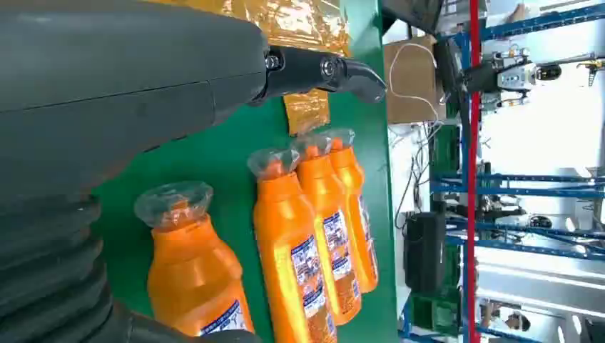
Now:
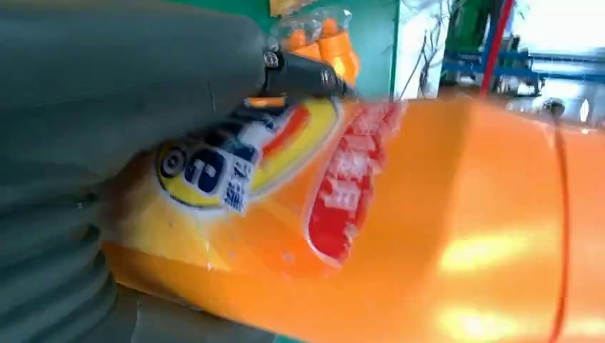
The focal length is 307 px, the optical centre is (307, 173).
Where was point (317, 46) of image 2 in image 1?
[329, 157]
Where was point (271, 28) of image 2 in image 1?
[289, 144]
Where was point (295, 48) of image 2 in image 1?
[310, 158]
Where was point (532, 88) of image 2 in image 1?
[514, 205]
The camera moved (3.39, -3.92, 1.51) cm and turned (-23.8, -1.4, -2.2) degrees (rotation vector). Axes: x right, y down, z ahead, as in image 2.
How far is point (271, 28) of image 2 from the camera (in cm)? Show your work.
In image 1: (289, 144)
Lens distortion: small
Without the rotation = (289, 144) rotated by (23.8, 1.4, 2.2) degrees = (299, 1)
Parallax in x = 299 - 271 = 28 px
Pixels from centre = 299 - 307 = -8 px
Depth = (focal length × move right - pixels from centre × move ahead) / parallax = (307 × 3.39 - (-8) × 1.51) / 28 = (1040.73 - (-12.08)) / 28 = 1052.81 / 28 = 37.6 cm
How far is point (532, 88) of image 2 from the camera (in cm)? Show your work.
In image 1: (514, 205)
Lens distortion: small
Without the rotation = (514, 205) rotated by (23.8, 1.4, 2.2) degrees = (535, 82)
Parallax in y = 82 - 88 = -6 px, too small to triangulate
Estimated depth ≈ 357.2 cm
